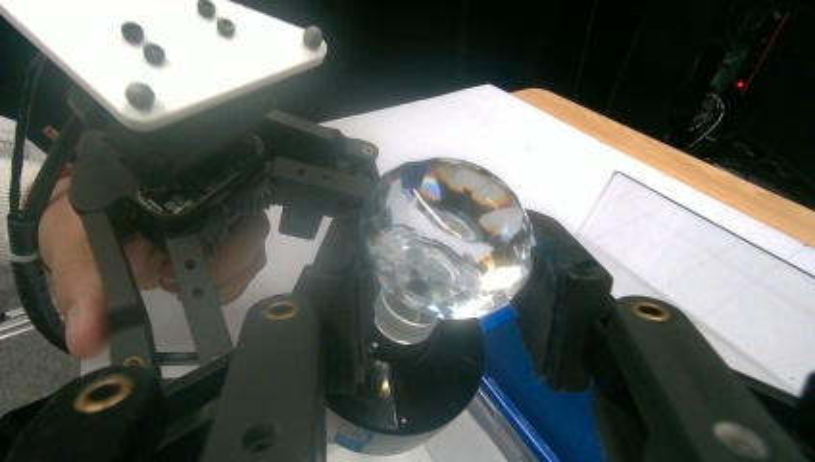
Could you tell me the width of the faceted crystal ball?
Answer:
About 1.3in
